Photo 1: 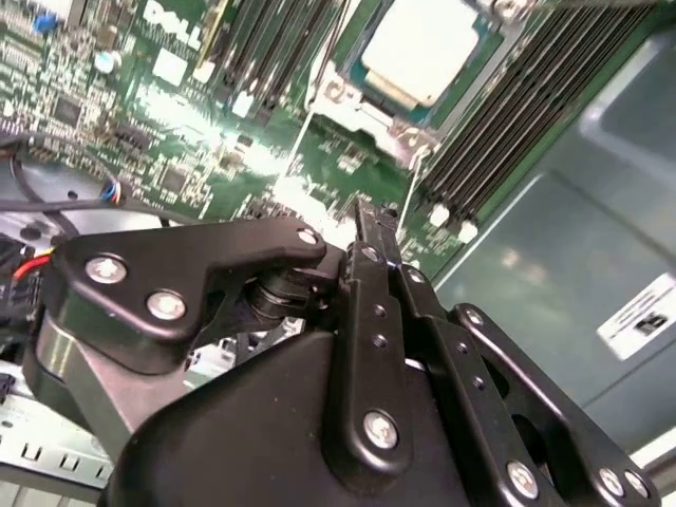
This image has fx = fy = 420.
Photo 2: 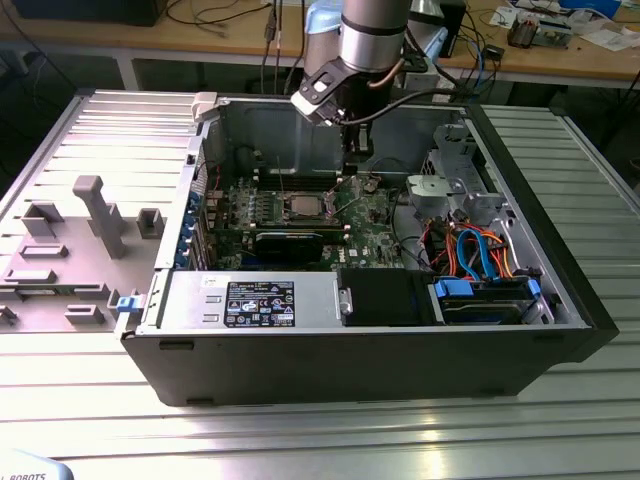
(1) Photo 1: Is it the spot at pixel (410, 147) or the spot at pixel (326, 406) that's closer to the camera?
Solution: Going with the spot at pixel (326, 406).
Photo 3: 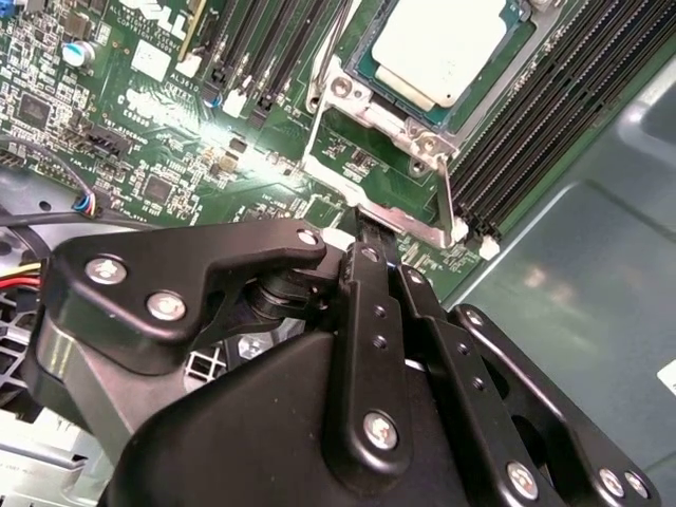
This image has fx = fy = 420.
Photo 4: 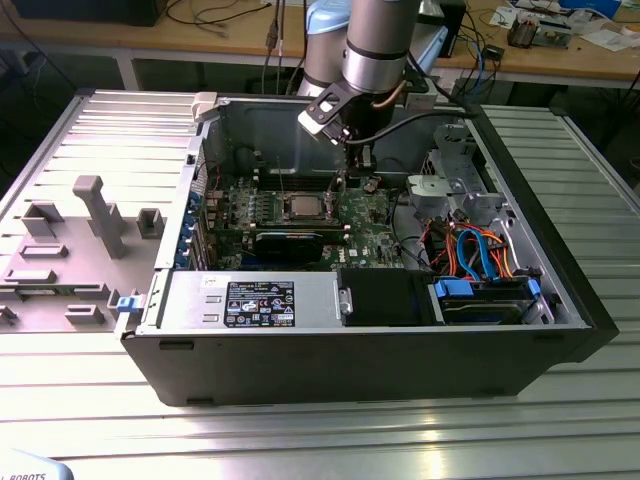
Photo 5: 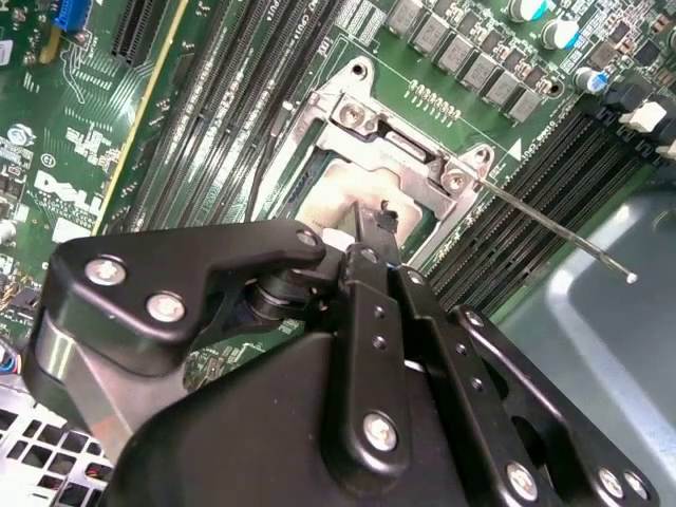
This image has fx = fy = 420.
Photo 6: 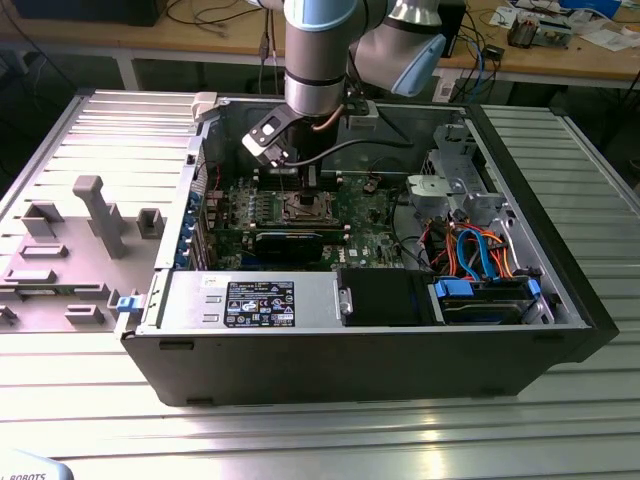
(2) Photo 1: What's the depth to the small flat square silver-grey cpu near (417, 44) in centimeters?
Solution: Estimated at 18.8 centimetres.
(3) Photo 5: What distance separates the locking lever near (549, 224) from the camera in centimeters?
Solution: Roughly 11.9 centimetres from the viewpoint.
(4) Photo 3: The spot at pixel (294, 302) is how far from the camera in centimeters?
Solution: 11.6 centimetres or so.
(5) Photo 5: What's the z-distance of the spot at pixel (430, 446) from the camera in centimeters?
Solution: Looks like 7.4 centimetres.
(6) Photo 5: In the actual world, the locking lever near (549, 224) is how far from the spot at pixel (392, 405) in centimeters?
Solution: Best guess: 7.9 centimetres.
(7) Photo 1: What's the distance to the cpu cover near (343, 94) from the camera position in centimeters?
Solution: About 20.0 centimetres from the camera.
